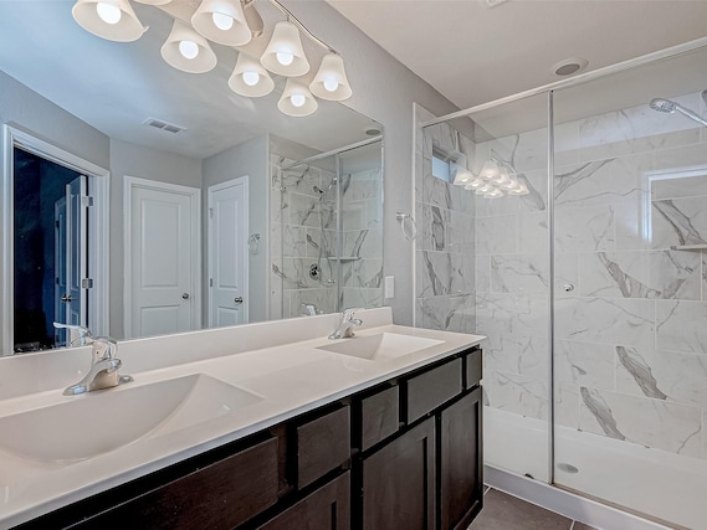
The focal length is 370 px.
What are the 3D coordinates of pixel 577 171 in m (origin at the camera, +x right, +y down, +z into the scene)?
(1.62, -0.68, 2.64)

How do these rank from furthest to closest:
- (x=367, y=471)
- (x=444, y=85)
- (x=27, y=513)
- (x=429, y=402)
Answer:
(x=444, y=85)
(x=429, y=402)
(x=367, y=471)
(x=27, y=513)

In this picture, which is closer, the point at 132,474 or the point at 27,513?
the point at 27,513

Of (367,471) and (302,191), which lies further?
(302,191)

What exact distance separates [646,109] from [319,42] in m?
2.19

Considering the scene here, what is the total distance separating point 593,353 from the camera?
257cm

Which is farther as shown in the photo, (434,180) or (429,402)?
(434,180)

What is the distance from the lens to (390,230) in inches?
81.7

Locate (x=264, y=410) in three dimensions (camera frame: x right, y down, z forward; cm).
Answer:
(-19, 31, 78)

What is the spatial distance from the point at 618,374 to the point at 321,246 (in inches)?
88.9

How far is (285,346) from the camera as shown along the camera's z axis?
1.44 m

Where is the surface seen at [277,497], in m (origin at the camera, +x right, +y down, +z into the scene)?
(-0.16, 0.49, 0.78)

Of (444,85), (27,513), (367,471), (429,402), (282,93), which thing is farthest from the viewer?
(444,85)

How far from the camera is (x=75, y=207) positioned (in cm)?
99

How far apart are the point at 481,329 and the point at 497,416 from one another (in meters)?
0.66

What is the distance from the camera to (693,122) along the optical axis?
7.27 ft

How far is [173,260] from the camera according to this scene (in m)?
1.19

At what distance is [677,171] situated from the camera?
226 centimetres

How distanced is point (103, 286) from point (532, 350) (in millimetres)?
2717

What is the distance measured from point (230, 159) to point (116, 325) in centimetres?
67

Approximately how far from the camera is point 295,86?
158 centimetres

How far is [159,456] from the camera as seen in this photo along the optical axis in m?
0.61

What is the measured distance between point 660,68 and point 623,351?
68.1 inches
